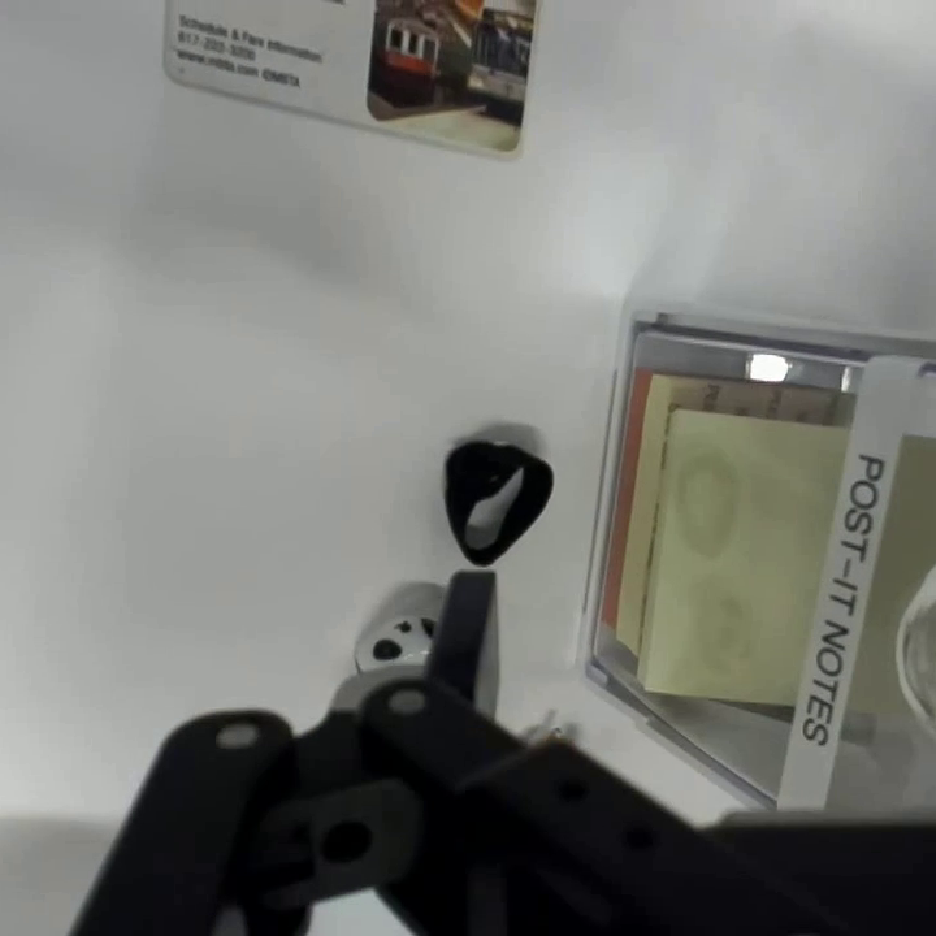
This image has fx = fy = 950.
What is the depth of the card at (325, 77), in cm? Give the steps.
Real size ≈ 8.3 cm
Opposite edges: (172, 77), (527, 77)
Size in the image = 527 − 172 = 355 px
Depth = focal length × real size / size in the image = 950 × 8.3 / 355 = 22.2 cm
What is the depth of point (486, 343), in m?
0.25
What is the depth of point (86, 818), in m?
0.22
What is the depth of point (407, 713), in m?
0.11
